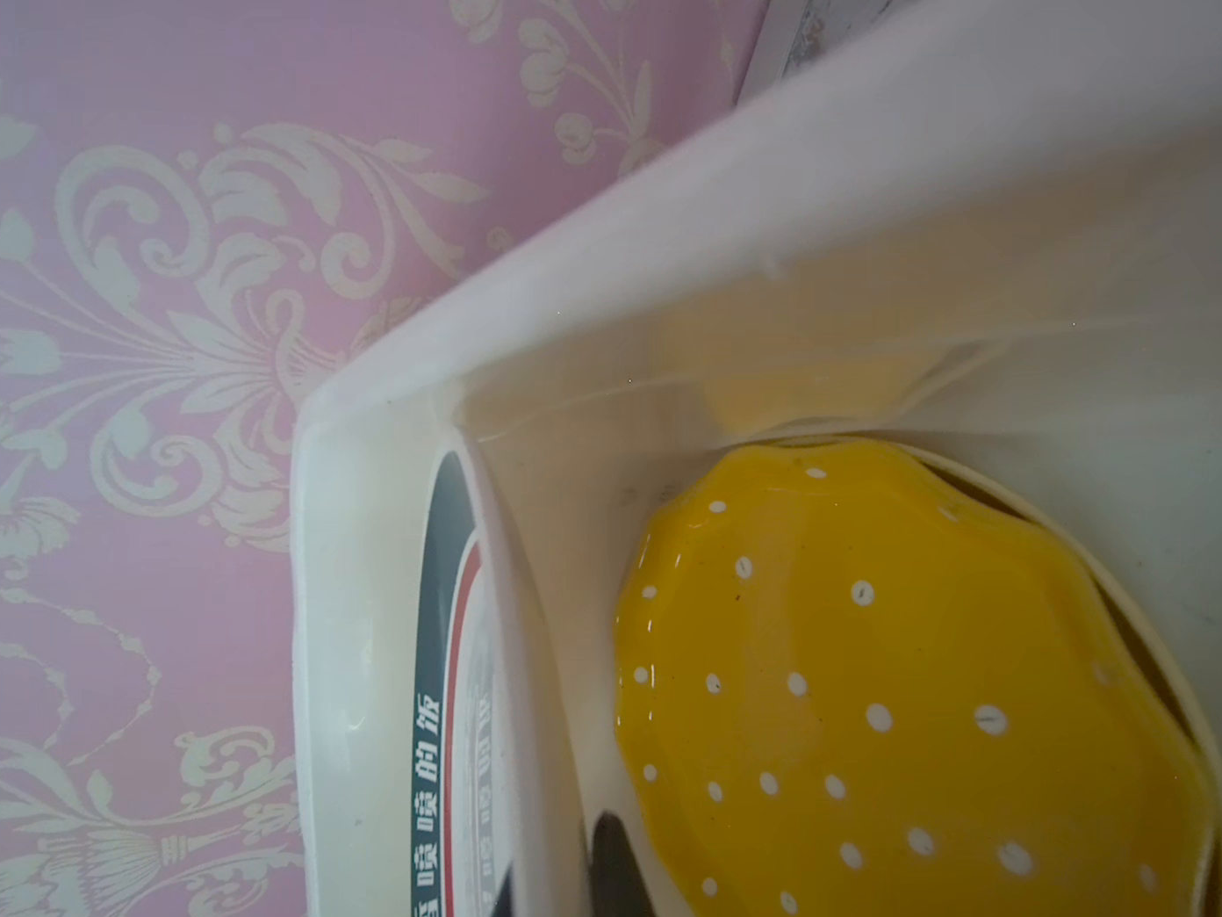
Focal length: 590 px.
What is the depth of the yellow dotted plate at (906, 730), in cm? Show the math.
Actual size ≈ 19.1 cm
Edges: (619, 745), (1202, 745)
Size in pixels = 1202 - 619 = 583 px
Depth = focal length * actual size / size in pixels = 590 * 19.1 / 583 = 19.3 cm
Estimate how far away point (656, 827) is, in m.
0.26
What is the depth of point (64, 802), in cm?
29.3
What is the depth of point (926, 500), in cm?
17.6
